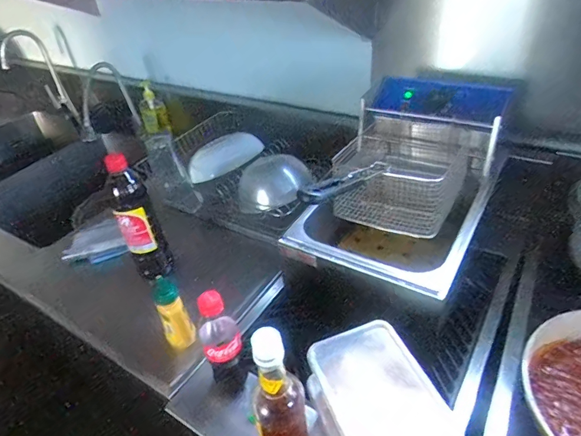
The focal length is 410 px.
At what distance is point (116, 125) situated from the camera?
1.41 m

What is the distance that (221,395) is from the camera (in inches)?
25.83

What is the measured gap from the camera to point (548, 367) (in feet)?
1.87

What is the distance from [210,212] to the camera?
974 millimetres

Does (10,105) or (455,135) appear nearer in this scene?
(455,135)

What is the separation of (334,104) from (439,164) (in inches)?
21.41

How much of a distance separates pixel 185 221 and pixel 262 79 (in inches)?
26.18

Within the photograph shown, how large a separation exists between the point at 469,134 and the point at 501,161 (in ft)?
0.56

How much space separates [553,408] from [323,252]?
364 millimetres

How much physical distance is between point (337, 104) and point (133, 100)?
65.8 cm

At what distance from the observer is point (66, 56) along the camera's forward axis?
5.408ft

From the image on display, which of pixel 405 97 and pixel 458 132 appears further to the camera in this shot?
pixel 405 97

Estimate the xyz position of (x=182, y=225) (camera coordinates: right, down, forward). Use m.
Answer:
(-0.268, 0.020, 1.019)

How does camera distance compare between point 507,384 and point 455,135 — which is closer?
point 507,384

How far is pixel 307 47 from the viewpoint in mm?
1190

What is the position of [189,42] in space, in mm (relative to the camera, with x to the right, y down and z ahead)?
(-366, -635, 1491)

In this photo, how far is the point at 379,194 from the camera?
62.4 centimetres

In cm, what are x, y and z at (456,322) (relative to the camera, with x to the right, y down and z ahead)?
(27.0, 17.0, 66.9)

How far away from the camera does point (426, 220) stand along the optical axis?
2.055 feet

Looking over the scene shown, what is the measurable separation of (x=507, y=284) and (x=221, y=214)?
1.973ft

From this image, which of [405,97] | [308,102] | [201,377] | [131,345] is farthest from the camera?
[308,102]

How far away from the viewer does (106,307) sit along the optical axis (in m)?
0.94

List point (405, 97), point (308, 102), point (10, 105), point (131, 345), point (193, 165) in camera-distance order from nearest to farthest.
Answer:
1. point (405, 97)
2. point (131, 345)
3. point (193, 165)
4. point (308, 102)
5. point (10, 105)
